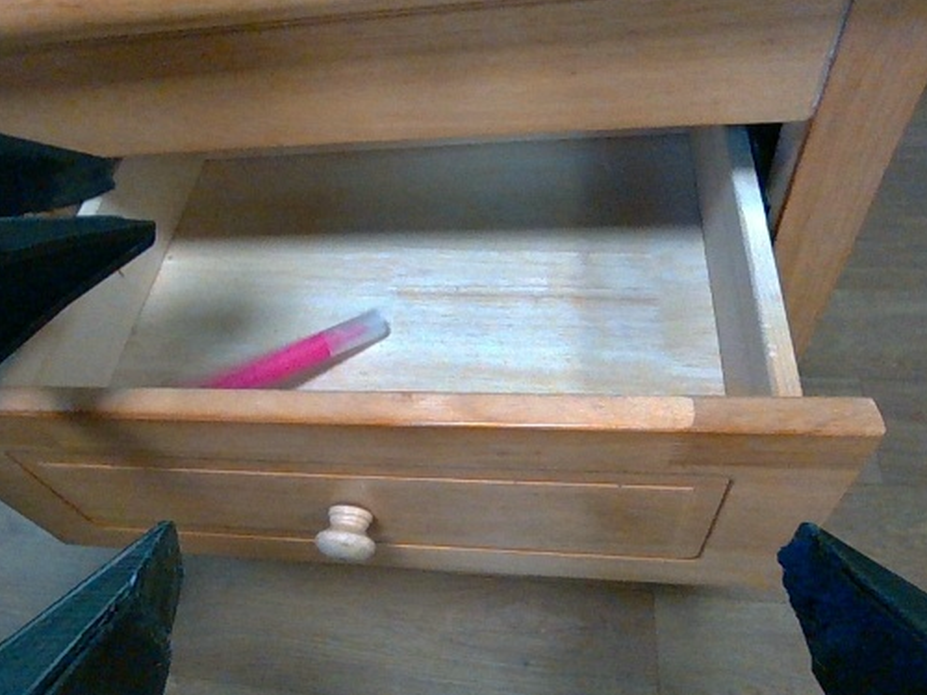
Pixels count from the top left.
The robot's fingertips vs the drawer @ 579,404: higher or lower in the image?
lower
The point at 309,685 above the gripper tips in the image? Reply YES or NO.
NO
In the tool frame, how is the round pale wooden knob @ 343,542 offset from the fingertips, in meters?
0.034 m to the left, 0.130 m down, 0.140 m forward
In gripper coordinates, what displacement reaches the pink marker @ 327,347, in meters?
0.052 m to the left, 0.111 m down, 0.266 m forward
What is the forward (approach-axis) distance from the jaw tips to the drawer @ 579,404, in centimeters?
12.2 cm
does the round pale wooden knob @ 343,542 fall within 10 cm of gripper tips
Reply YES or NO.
NO
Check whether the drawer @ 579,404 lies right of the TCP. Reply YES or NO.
YES
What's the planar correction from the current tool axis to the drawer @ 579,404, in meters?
0.045 m to the right, 0.055 m down
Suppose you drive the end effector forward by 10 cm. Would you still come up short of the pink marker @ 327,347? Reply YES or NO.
YES
